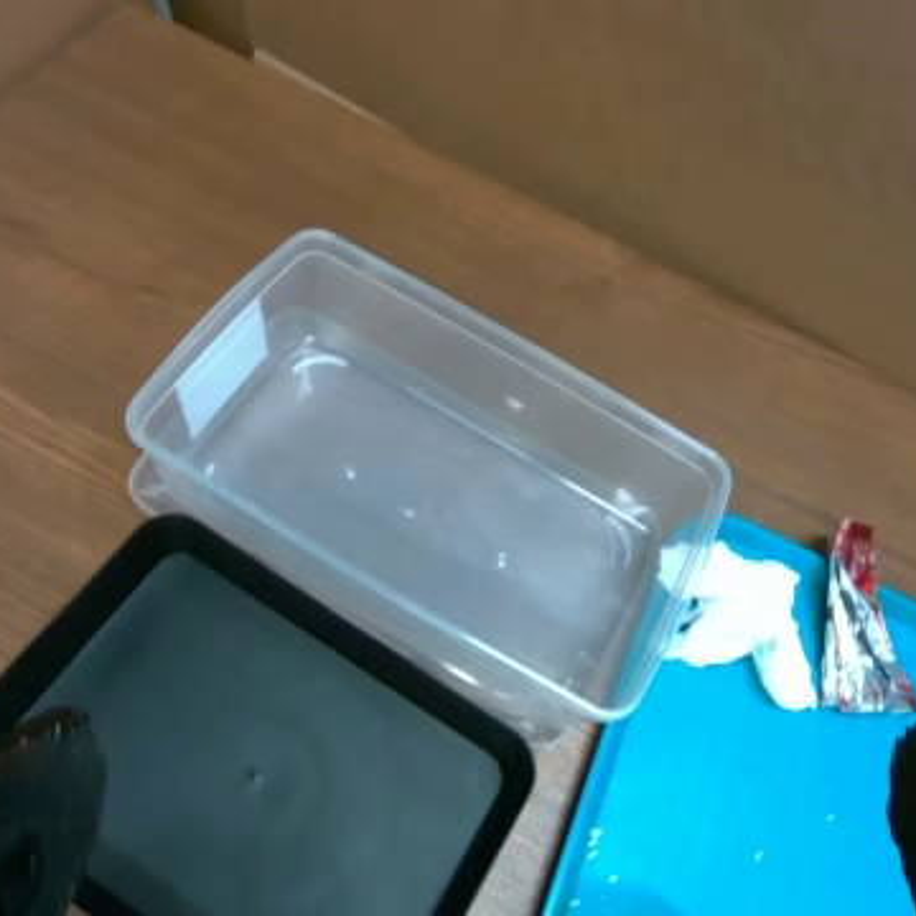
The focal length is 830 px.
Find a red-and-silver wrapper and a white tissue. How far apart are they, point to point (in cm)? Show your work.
Red-and-silver wrapper: at (868, 685), depth: about 55.7 cm
White tissue: at (739, 589), depth: about 55.6 cm
Difference in the image plane: about 11.1 cm
Depth difference = 55.7 - 55.6 = 0.1 cm
Total distance = sqrt(difference in the image plane^2 + depth difference^2) = sqrt(11.1^2 + 0.1^2) = 11.1 cm
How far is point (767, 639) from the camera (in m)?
0.547
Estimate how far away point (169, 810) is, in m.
0.443
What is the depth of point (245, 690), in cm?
47.9
